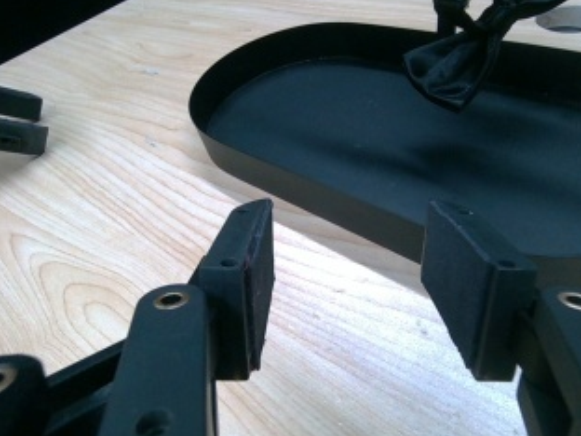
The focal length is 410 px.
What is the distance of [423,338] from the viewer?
0.537 ft

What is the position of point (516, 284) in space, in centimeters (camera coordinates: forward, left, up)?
(7.0, -4.1, -1.2)

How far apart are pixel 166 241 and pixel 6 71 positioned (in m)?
0.397

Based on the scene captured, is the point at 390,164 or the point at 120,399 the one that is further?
the point at 390,164

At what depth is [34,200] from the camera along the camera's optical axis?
294 mm

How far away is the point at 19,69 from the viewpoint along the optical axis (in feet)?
1.571

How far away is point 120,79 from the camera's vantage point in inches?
15.92

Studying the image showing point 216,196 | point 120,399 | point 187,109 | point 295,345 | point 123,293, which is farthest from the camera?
point 187,109

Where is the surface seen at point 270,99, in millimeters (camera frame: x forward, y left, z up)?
(313, 15, 91)

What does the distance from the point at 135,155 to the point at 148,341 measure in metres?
0.269

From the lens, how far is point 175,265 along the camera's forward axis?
0.729 feet

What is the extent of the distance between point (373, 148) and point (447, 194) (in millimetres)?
58

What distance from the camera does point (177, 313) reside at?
0.218 ft

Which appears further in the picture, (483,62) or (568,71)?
(568,71)

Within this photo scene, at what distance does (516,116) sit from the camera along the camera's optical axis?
0.238 metres

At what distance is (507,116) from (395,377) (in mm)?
176

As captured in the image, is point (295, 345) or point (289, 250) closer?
point (295, 345)

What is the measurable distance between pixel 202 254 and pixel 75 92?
0.282 meters

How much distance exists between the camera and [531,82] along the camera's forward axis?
242 millimetres

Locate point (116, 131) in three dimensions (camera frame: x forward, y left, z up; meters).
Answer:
(0.336, 0.140, 0.070)

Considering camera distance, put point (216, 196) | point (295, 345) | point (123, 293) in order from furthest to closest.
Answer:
point (216, 196) → point (123, 293) → point (295, 345)

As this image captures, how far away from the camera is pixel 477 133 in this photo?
235 millimetres
